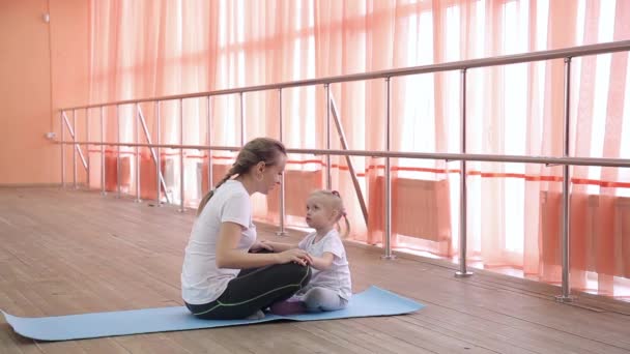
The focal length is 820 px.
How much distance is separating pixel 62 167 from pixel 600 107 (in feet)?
24.0

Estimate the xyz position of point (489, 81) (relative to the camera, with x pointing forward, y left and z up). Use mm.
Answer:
(3699, -788, 432)

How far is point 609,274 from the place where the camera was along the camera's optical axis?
289cm

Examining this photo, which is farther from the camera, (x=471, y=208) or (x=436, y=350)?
(x=471, y=208)

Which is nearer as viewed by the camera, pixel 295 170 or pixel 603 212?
pixel 603 212

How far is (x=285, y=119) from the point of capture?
5.39m

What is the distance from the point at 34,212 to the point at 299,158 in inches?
85.8

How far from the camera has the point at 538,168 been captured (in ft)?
11.2

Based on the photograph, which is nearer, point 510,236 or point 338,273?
point 338,273

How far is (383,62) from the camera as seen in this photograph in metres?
4.37

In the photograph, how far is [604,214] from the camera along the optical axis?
2.95m

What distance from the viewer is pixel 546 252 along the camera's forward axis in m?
3.20

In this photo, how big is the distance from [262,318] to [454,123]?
1835mm

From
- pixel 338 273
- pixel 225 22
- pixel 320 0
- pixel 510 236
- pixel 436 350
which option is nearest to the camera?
pixel 436 350

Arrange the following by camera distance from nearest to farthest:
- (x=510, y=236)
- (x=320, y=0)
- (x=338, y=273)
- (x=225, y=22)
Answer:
1. (x=338, y=273)
2. (x=510, y=236)
3. (x=320, y=0)
4. (x=225, y=22)

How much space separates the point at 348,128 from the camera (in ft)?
15.3

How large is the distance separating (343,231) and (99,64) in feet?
18.7

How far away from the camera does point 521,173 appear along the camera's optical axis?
358cm

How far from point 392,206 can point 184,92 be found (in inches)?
137

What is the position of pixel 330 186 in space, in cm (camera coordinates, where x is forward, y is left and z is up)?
(411, -8, -5)

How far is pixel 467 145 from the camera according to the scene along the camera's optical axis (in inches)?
150

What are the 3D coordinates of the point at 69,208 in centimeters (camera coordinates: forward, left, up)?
(636, 190, -25)

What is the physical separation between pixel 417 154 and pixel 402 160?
33.9 inches
